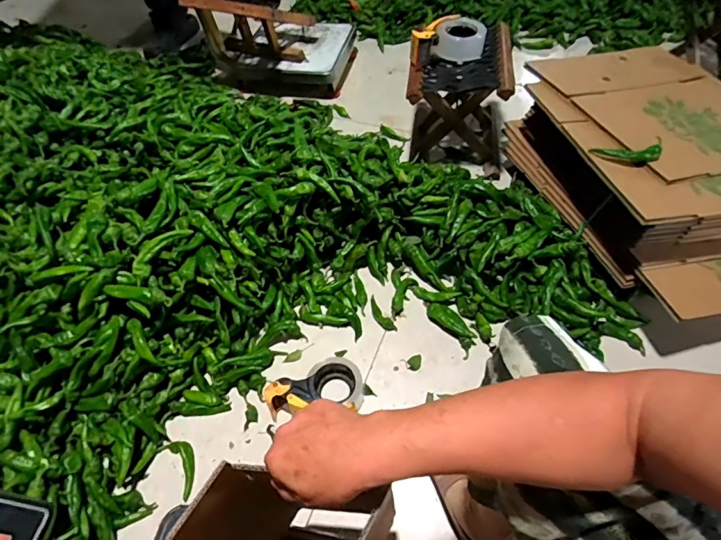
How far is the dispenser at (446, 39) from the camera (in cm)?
102.4
